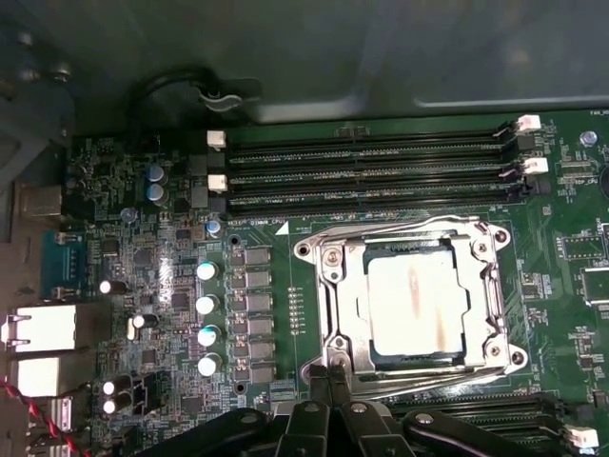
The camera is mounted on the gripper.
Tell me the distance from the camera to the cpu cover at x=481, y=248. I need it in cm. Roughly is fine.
The cpu cover at x=481, y=248 sits about 17 cm away.
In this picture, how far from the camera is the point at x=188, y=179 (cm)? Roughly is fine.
Close to 18 cm.
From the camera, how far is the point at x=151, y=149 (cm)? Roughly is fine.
About 18 cm.
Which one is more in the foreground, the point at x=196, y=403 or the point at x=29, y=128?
Closer: the point at x=29, y=128
